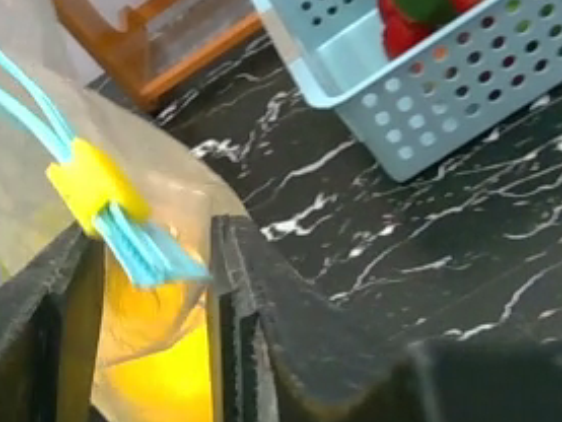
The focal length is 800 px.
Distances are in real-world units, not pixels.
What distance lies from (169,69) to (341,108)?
1.001ft

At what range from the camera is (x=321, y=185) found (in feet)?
1.746

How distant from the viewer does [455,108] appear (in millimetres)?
461

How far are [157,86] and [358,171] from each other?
0.255 m

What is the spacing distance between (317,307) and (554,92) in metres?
0.414

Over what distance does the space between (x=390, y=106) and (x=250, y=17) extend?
10.85 inches

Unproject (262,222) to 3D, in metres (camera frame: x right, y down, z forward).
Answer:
(-0.013, 0.007, 0.540)

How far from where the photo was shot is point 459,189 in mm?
465

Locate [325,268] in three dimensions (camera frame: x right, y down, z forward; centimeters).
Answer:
(2.5, 3.3, 48.3)

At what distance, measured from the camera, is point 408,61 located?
0.428 metres

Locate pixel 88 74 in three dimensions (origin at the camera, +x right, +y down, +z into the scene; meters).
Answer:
(-0.217, -0.154, 0.872)

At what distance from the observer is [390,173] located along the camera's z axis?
487mm

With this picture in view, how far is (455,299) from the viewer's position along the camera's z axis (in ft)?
1.379

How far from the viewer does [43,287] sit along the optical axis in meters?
0.108

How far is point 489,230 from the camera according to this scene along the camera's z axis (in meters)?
0.436

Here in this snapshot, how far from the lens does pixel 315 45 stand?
63.1 centimetres
